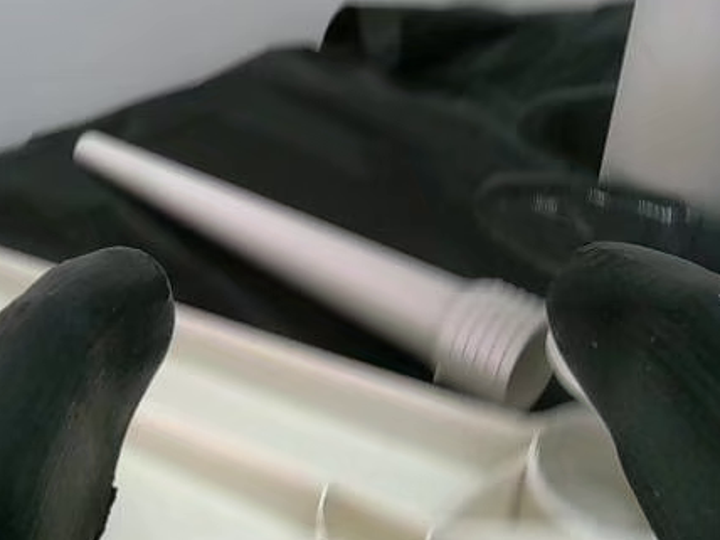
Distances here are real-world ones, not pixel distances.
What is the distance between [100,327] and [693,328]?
6.3 cm

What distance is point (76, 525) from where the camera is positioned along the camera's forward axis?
6.7cm

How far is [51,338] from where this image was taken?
0.221ft

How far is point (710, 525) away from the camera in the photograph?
71 millimetres

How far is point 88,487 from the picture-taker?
0.070m

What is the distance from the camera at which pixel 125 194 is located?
0.376 m

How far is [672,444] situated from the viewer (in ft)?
0.247

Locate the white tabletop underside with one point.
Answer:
(270, 527)

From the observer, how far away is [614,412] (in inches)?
3.50

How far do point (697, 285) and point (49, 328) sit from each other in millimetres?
70

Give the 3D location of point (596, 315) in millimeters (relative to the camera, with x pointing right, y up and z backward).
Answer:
(31, -6, -92)

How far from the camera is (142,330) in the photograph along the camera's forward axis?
0.085 m

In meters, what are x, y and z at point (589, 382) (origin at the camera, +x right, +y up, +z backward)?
(0.031, -0.015, -0.096)
